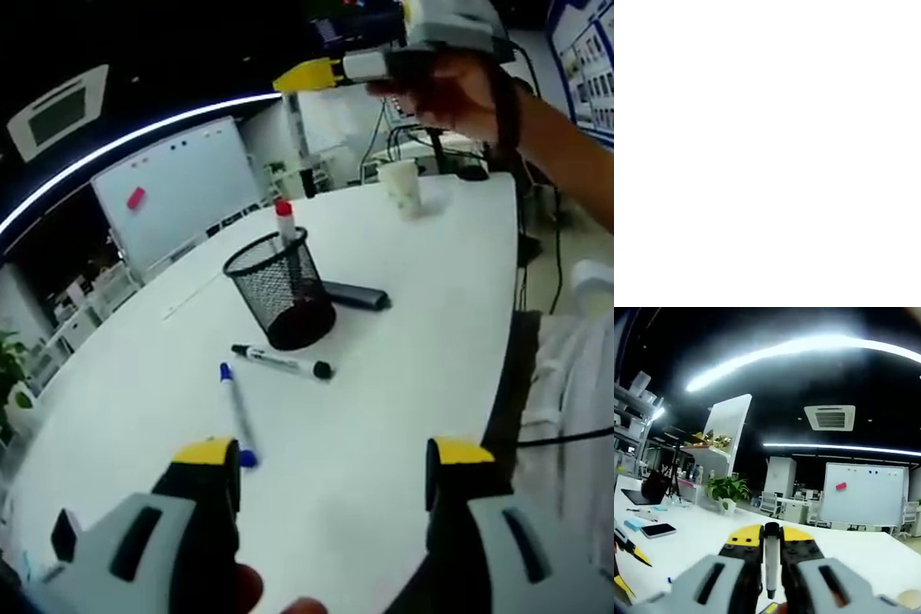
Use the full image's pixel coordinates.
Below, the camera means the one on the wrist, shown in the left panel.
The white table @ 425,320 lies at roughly 22.9 cm from the camera.
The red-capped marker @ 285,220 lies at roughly 21.7 cm from the camera.
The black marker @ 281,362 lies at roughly 24.9 cm from the camera.
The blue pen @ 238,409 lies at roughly 22.6 cm from the camera.
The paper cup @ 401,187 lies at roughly 41.0 cm from the camera.
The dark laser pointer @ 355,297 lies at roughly 28.4 cm from the camera.
